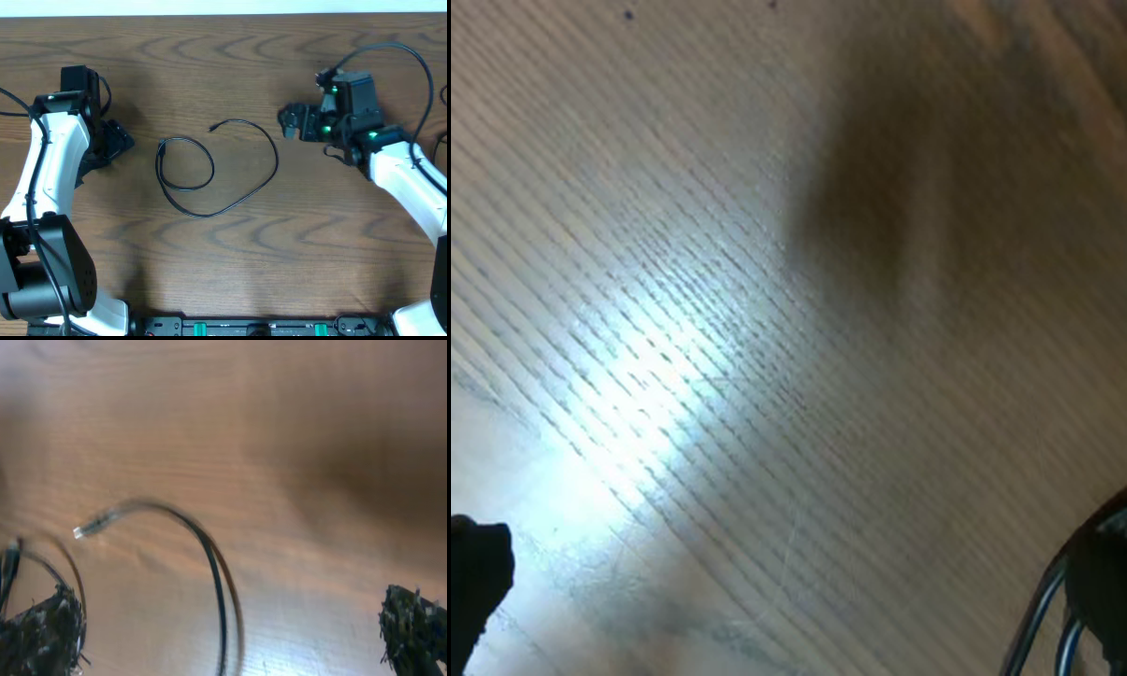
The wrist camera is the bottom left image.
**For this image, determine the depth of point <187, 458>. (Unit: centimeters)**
25.2 cm

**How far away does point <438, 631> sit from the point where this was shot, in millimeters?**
71 mm

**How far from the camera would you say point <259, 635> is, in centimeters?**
20.0 cm

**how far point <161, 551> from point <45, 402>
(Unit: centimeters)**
25.0 cm

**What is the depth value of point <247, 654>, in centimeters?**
20.1 cm

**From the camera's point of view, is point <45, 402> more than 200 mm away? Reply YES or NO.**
YES

